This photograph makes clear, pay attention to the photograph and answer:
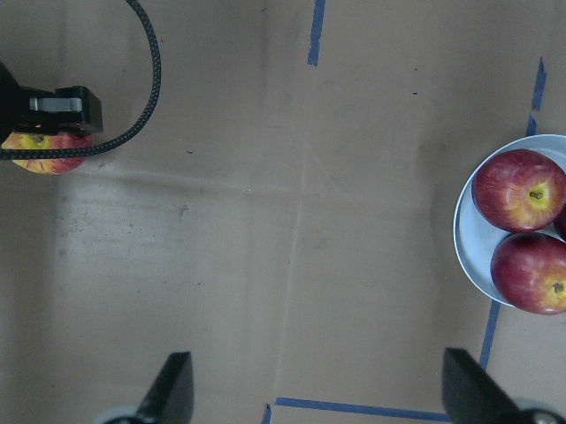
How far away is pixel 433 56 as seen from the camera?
416mm

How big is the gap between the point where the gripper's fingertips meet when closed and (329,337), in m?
0.31

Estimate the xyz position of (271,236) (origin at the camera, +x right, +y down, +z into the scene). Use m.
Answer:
(-0.019, 0.029, 0.440)

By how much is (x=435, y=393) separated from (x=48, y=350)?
0.44 meters

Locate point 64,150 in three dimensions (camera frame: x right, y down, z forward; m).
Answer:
(-0.177, -0.046, 0.322)

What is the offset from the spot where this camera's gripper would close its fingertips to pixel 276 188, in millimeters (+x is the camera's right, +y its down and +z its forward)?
(-24, -82, 273)

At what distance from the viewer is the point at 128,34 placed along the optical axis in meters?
0.41

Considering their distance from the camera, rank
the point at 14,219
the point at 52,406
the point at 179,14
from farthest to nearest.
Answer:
1. the point at 52,406
2. the point at 14,219
3. the point at 179,14

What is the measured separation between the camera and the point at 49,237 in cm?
43.4

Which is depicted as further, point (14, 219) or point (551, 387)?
point (551, 387)

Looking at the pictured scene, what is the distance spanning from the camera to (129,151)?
0.42 metres

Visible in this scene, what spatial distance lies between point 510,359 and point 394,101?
0.32 meters

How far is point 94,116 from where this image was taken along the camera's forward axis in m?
0.31

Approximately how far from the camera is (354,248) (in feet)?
1.46

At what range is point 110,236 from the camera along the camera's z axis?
1.430ft

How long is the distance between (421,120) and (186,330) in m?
0.34

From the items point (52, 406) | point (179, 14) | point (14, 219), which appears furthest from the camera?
point (52, 406)

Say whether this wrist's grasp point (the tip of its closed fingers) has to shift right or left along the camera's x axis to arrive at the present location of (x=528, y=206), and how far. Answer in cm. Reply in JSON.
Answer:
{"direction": "right", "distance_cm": 20.6}

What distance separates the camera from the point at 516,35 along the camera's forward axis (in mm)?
414

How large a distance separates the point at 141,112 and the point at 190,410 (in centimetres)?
34.2

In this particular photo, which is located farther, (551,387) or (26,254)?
(551,387)

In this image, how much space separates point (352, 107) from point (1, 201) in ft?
1.25

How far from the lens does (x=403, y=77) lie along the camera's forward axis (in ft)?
1.37

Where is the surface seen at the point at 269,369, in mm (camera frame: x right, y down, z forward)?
(-22, 182, 462)

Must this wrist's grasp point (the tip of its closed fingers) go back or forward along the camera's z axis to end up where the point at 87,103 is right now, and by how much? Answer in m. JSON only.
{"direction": "forward", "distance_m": 0.139}

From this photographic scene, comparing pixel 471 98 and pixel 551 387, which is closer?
pixel 471 98

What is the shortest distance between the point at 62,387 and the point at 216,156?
316 mm
